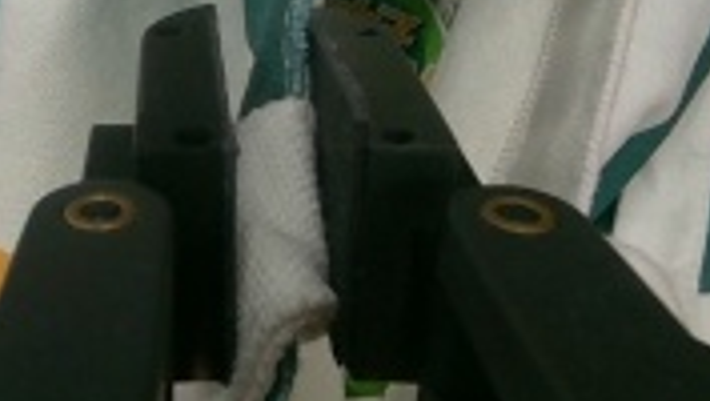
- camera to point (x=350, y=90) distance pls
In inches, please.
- Roughly 3.7 in.
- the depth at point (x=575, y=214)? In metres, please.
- 0.082 m or so.
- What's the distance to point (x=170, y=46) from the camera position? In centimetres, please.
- Depth: 10.1 cm.
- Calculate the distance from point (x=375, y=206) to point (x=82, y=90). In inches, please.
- Best guess: 3.8 in.
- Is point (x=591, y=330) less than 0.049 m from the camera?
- Nope
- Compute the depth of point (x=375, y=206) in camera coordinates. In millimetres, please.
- Approximately 85 mm.
